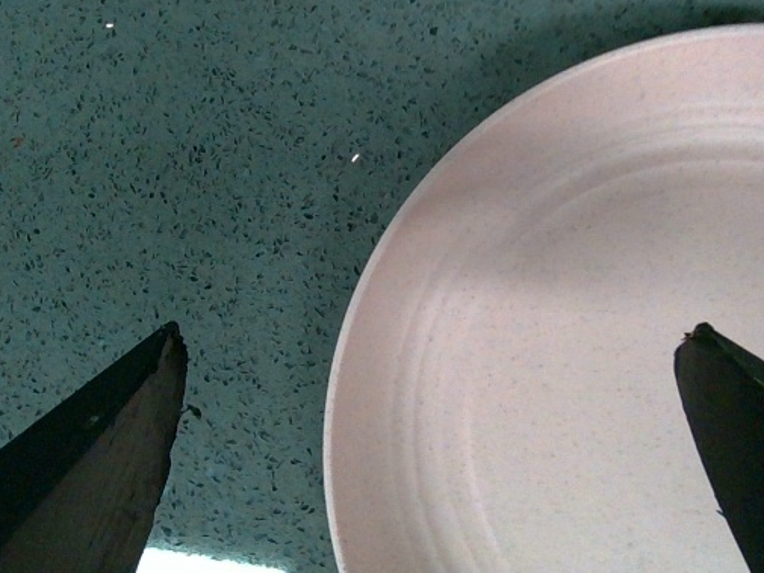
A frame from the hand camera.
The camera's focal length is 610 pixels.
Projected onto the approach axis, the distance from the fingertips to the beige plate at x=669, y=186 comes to 8.4 cm.
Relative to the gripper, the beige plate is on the right.
